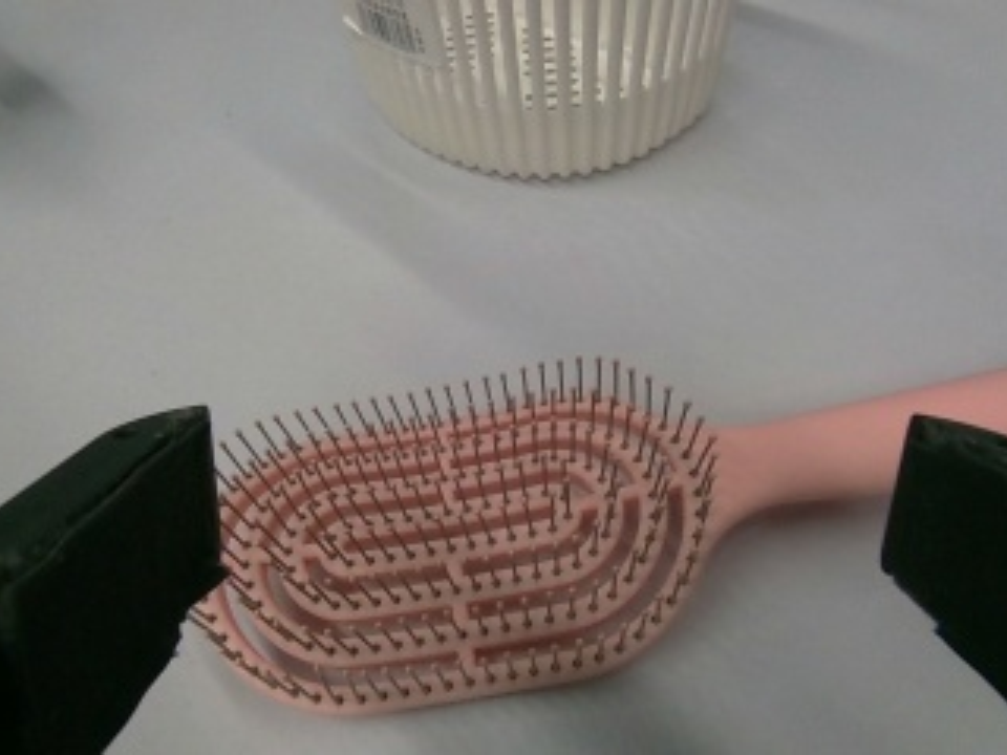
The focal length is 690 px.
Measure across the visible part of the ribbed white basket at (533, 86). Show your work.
Real size ≈ 12.3 cm
Edges: (369, 89), (712, 89)
Apparent size = 712 − 369 = 343 px
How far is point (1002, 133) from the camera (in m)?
0.230
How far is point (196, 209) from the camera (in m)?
0.261
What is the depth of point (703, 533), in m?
0.150
